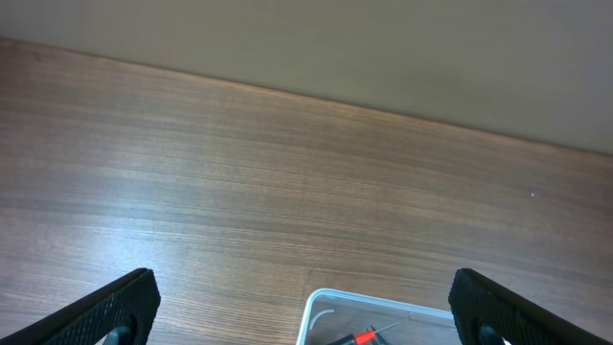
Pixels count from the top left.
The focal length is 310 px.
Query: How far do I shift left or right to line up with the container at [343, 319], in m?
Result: right 0.048 meters
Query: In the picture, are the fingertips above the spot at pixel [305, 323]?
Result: yes
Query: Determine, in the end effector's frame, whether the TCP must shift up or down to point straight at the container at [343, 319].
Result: down
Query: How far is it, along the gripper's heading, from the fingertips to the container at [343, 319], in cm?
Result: around 20.9 centimeters
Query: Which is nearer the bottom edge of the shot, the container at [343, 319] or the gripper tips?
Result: the container at [343, 319]
